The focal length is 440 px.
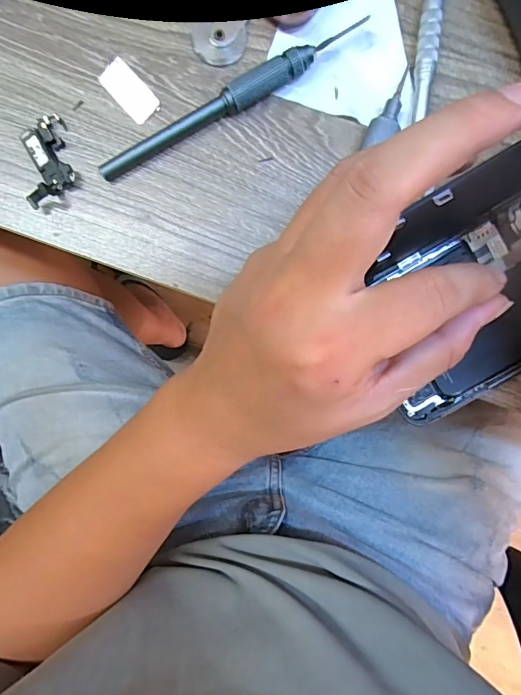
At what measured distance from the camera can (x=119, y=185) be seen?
0.226 meters

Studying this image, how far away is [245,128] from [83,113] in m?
0.083

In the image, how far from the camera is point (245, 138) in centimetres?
22.5

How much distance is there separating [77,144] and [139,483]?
176 millimetres

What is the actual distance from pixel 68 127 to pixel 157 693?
1.004 ft

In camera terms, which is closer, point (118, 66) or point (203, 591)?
point (118, 66)

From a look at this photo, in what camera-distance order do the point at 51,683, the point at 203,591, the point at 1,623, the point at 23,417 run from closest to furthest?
1. the point at 51,683
2. the point at 1,623
3. the point at 203,591
4. the point at 23,417

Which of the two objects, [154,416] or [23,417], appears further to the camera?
[23,417]

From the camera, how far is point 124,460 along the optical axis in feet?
0.748

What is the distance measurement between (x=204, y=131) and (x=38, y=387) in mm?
285

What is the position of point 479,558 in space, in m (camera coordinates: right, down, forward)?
(0.195, 0.187, 0.387)

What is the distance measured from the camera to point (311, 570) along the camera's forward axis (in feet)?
1.052

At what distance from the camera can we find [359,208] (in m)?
0.132

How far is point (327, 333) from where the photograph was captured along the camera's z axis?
14.8 cm

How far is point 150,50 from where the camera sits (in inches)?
8.72

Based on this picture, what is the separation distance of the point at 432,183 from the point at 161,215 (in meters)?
0.142

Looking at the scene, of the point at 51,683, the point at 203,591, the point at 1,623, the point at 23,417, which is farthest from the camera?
the point at 23,417

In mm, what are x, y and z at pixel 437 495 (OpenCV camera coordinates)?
(161, 134, 396)

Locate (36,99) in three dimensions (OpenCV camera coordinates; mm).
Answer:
(-114, -126, 222)

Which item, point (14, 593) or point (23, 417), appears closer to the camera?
point (14, 593)

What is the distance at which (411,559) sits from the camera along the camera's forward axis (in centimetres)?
38.7

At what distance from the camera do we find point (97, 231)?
0.744 ft

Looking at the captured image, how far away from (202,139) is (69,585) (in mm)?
254
